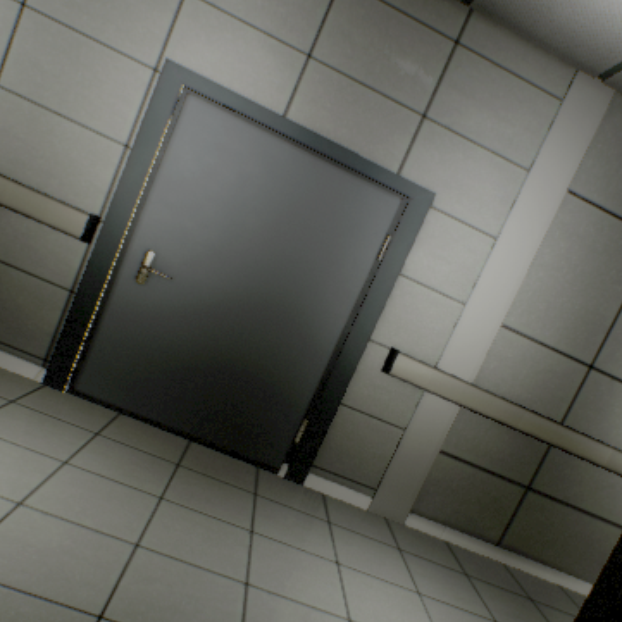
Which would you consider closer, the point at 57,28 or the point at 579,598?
the point at 57,28

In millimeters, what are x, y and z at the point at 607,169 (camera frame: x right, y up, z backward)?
(2028, 942, -3818)

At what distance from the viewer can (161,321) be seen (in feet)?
12.1

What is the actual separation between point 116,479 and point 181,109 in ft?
7.43

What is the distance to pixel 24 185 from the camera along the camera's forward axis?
356cm

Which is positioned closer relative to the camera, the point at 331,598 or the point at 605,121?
the point at 331,598

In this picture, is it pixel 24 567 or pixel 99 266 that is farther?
pixel 99 266

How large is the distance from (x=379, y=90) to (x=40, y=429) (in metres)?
2.88

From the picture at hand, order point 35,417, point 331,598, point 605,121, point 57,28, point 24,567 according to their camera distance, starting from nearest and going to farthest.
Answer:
point 24,567 → point 331,598 → point 35,417 → point 57,28 → point 605,121

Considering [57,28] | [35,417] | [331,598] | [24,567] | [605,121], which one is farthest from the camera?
[605,121]

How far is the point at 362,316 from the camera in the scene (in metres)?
3.75

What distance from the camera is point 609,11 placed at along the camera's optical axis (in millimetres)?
3106

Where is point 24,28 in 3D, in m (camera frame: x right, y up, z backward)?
(-1.69, 1.65, -3.55)

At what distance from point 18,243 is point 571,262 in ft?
12.0

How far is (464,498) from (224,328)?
2138 mm

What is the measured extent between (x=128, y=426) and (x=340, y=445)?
1.43m

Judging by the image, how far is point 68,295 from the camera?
3659mm

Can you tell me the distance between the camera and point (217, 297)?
145 inches

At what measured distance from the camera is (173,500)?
2.80 metres

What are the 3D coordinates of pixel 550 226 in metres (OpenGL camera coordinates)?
(1.65, 0.56, -3.82)

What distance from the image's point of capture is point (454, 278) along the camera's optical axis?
3798 millimetres

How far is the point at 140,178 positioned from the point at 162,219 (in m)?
0.28

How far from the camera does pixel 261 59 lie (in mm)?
3641
